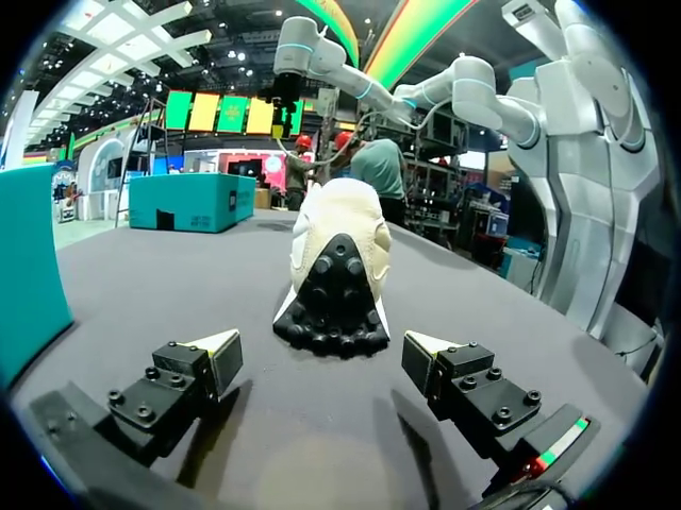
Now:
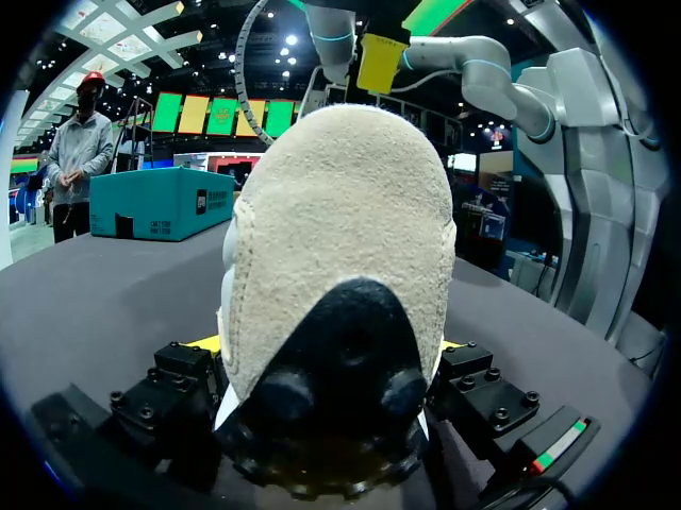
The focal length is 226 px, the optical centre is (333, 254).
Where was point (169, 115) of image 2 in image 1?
[180, 112]
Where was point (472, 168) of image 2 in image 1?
[481, 166]
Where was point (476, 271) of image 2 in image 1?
[459, 260]
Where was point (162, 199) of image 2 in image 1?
[202, 198]
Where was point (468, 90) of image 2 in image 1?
[457, 106]
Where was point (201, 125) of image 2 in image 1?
[212, 123]
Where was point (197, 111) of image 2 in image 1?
[207, 108]
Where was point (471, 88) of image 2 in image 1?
[460, 104]
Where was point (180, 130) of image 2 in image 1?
[190, 127]
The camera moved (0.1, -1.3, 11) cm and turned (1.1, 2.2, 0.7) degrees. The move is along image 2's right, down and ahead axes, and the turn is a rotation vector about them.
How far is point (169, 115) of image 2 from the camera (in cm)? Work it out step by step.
Match in image 1: (180, 112)
Lens distortion: too large to triangulate
Depth by eye ≈ 346.9 cm
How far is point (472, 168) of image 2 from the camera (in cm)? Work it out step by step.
Match in image 1: (481, 166)
Lens distortion: too large to triangulate
Depth by eye ≈ 380.5 cm
